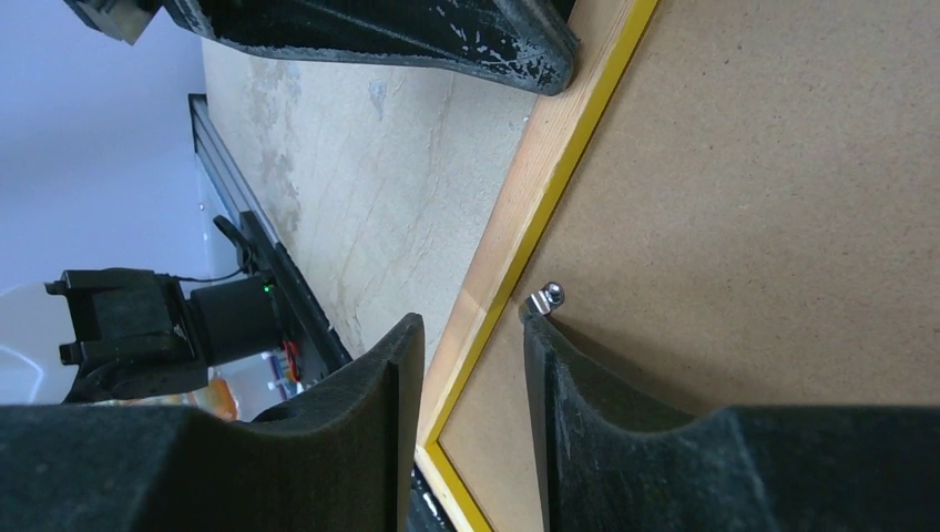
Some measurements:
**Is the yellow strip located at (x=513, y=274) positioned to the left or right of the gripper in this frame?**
Right.

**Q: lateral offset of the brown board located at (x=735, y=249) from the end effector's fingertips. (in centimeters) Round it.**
6 cm right.

